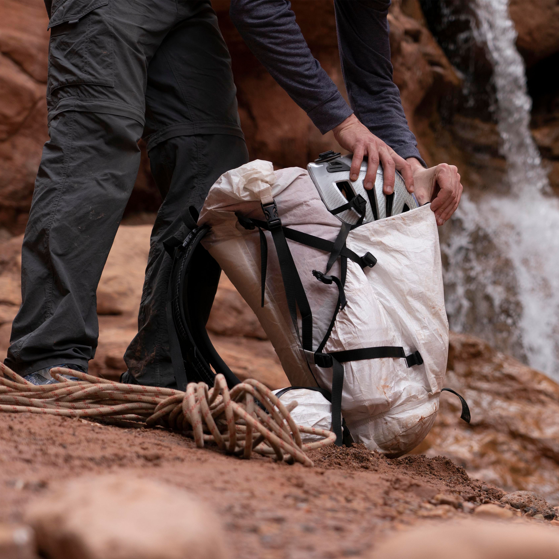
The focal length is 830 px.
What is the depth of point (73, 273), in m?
1.620
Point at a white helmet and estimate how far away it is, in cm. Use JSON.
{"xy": [356, 192], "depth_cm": 165.8}
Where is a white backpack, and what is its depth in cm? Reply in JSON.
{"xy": [339, 306], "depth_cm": 155.6}
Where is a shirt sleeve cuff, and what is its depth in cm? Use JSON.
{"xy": [330, 113], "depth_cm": 177.4}
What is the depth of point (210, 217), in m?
1.646
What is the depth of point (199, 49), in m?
1.919
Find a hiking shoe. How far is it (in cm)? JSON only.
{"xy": [47, 377], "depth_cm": 154.3}
